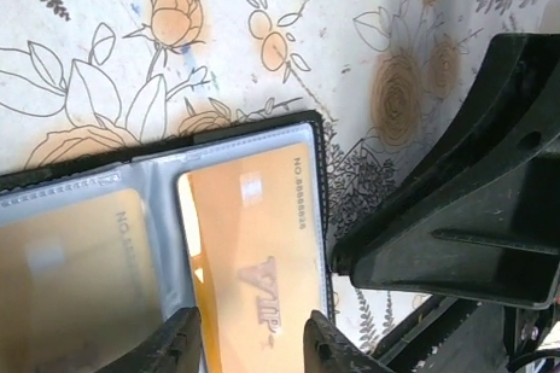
Say how far the tool tip is from the thin credit card located at (245,196). I need it in centimeters. Format: JSON -> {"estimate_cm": 4.0}
